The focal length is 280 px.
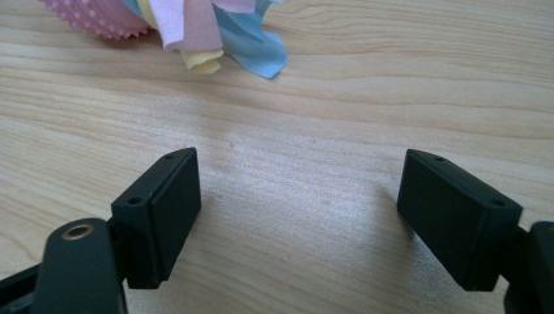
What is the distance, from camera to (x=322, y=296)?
0.088m

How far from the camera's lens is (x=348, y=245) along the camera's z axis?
9.6 cm

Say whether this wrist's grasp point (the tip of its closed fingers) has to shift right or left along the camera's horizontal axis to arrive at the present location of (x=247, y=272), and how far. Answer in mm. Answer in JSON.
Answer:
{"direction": "left", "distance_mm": 18}

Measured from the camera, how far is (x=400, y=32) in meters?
0.145

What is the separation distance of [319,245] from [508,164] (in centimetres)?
8.2

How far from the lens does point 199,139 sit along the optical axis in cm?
11.5

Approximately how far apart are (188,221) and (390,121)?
0.089 meters

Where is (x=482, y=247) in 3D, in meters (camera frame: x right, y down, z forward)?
(0.043, 0.019, 0.059)

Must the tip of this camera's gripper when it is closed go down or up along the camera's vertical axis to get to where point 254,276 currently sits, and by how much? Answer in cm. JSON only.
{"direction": "down", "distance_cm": 3.0}

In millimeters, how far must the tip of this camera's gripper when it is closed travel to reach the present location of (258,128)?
26

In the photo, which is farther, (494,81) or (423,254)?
(494,81)

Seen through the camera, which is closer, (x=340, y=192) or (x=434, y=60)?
(x=340, y=192)

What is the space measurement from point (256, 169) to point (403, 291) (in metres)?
0.064

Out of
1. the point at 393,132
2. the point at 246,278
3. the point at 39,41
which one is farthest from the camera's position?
the point at 39,41

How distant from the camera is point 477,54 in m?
0.138

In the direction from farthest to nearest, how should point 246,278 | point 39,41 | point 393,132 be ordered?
point 39,41
point 393,132
point 246,278

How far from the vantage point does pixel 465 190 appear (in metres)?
0.063

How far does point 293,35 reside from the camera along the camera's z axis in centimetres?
14.4

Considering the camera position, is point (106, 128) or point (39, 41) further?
point (39, 41)

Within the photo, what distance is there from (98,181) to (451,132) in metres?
0.141

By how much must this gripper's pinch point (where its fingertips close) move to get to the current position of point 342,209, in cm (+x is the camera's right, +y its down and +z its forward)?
(1.5, 1.0, -1.1)

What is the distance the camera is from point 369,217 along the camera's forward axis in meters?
0.100

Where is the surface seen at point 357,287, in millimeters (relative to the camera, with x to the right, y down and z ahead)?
(26, 41, 89)

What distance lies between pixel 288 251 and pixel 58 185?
0.090 meters

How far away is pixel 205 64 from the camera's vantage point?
0.101 metres

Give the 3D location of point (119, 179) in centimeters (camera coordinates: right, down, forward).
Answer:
(-5.9, 0.8, 10.7)
